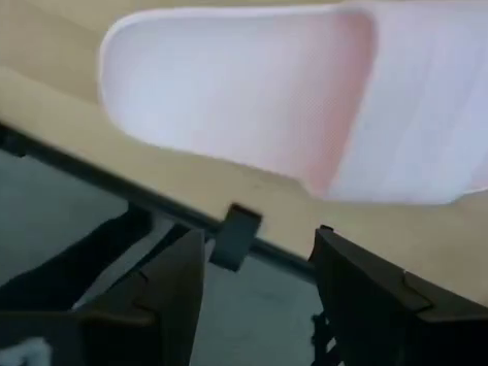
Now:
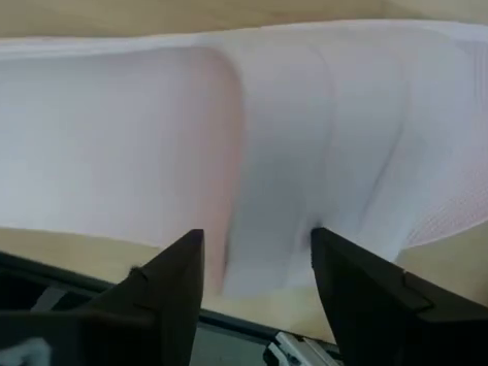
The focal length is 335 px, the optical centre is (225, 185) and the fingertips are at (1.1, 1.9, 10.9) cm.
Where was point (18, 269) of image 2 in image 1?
[142, 199]
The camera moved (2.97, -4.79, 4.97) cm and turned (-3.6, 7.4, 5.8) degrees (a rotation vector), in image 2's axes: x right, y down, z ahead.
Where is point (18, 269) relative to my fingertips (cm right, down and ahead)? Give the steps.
Match in image 1: (142, 199)
Lens distortion: small
Corrected for the turn = (142, 199) rotated by (3.6, -7.4, -5.8) degrees = (95, 189)
Parallax in y = 189 - 269 = -80 px
Pixels from centre = 189 - 185 = 4 px
Depth = (focal length × move down - pixels from centre × move ahead) / parallax = (335 × (-4.79) - 4 × 4.97) / (-80) = (-1604.65 - 19.88) / (-80) = -1624.53 / (-80) = 20.3 cm
Right of the camera ≈ -12.8 cm
Down from the camera ≈ 5.2 cm
Offset = (right, down, depth) - fingertips = (-12.8, 5.2, 20.3) - (1.1, 1.9, 10.9) = (-13.9, 3.3, 9.4) cm
Would closing now pinch that exact spot? no
